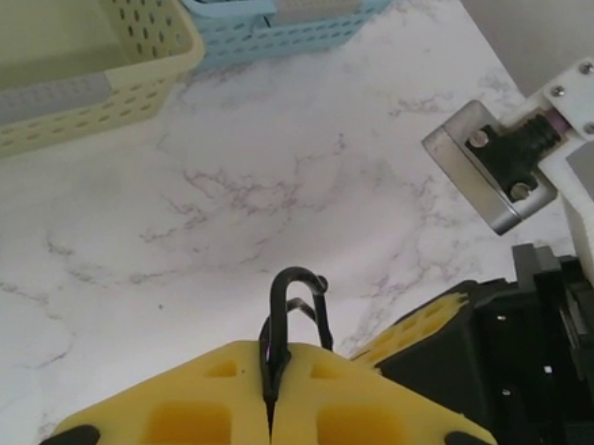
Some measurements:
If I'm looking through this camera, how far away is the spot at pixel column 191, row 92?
0.389 meters
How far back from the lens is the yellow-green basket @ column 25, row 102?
0.242 meters
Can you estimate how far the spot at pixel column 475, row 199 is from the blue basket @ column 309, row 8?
0.236 meters
